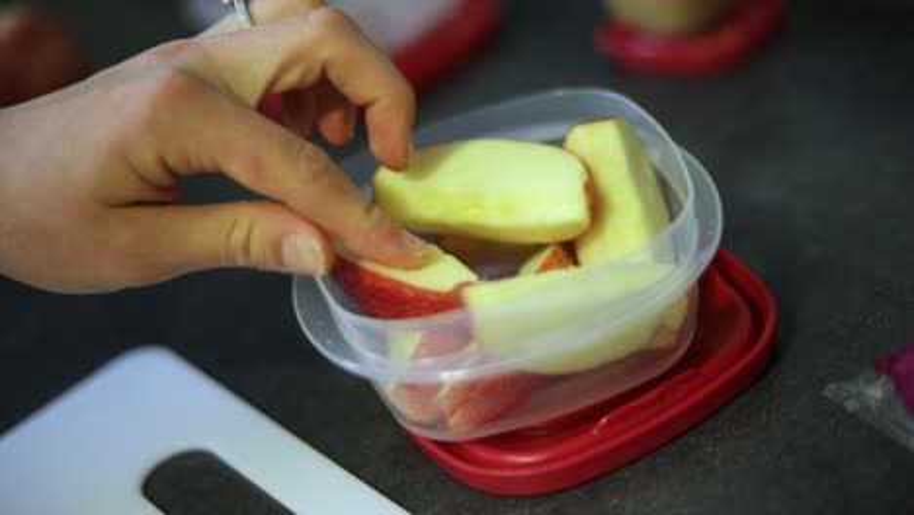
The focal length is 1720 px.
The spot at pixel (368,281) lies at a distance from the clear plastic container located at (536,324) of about 3 inches.
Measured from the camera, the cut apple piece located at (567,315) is 22 inches away.
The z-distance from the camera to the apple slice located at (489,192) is 24 inches.
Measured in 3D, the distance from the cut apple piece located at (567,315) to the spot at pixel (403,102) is 4 inches.
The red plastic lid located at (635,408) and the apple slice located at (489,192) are 4 inches apart.
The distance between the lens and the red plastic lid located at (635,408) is 23 inches.
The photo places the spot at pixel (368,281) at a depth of 23 inches.
